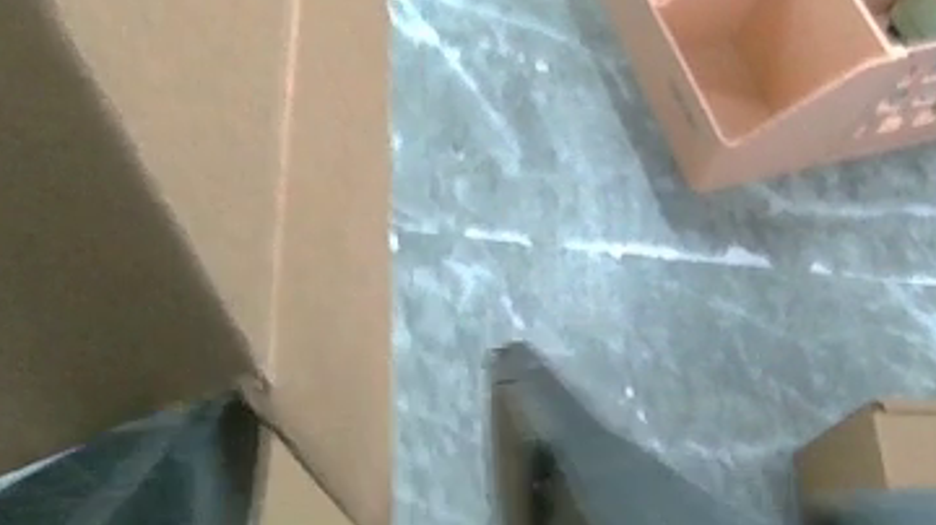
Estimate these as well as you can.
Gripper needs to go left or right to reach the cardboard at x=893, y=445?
right

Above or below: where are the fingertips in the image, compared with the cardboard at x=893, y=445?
above

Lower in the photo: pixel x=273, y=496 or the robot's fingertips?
pixel x=273, y=496

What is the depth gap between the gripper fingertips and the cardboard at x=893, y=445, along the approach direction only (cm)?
9.6

